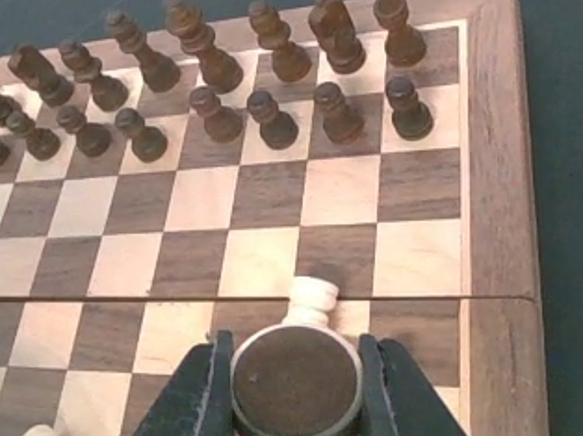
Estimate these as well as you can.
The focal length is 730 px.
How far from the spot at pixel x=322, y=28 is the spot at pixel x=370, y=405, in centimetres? 22.7
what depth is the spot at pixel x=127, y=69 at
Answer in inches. 14.1
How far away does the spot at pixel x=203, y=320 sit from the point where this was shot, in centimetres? 28.2
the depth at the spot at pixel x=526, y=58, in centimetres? 30.9
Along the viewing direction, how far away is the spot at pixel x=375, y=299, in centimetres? 26.0
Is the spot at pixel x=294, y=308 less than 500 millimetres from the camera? yep
